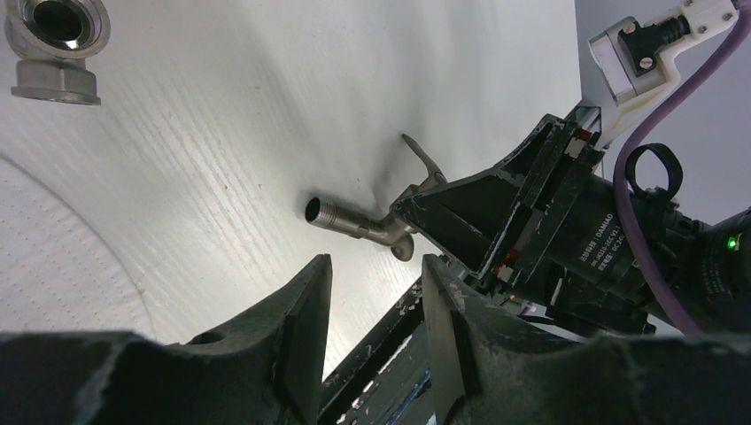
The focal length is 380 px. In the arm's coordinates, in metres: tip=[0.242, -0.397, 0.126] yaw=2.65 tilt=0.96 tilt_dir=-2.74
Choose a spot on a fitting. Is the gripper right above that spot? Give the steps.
Fitting: pixel (56, 28)
Going straight down, the gripper lands at: (251, 217)
Error right in the picture ≈ -0.083 m
Error up in the picture ≈ 0.084 m
Picture right, in the arm's axes = (cos(yaw), sin(yaw)) = (cos(2.65), sin(2.65)) = (-0.882, 0.472)
Picture up, in the arm's axes = (-sin(yaw), cos(yaw)) = (-0.472, -0.882)
Move = error right × picture right + error up × picture up = -0.083 × (-0.882, 0.472) + 0.084 × (-0.472, -0.882) = (0.034, -0.113) m
Target = tip + move = (0.242, -0.397) + (0.034, -0.113) = (0.276, -0.510) m
Length of the move = √(0.034² + (-0.113)²) = 0.118 m
Lined up (within 0.02 m)? 0.118 ≥ 0.02, so no
